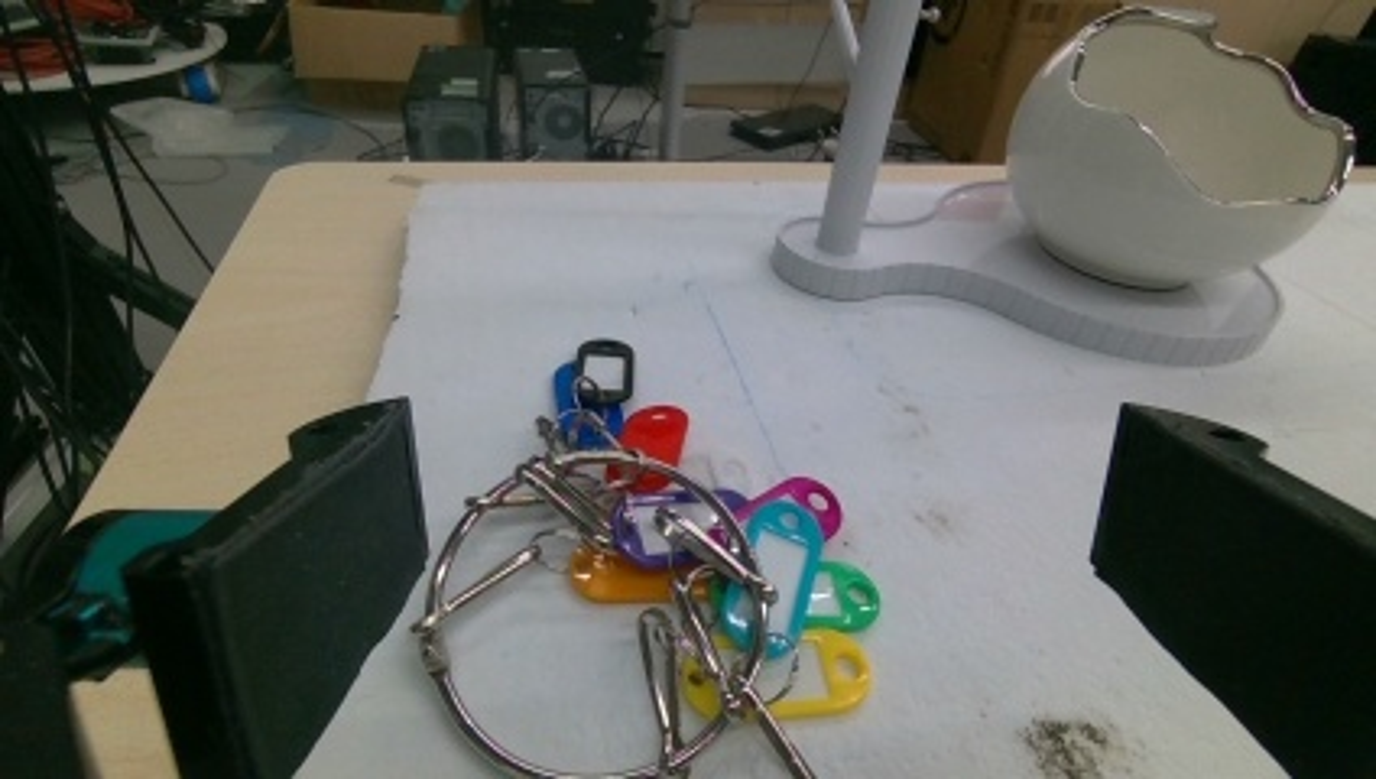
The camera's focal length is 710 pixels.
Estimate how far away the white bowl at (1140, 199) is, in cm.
29.9
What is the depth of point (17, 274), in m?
0.894
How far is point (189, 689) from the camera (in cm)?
5.4
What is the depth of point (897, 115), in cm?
258.4
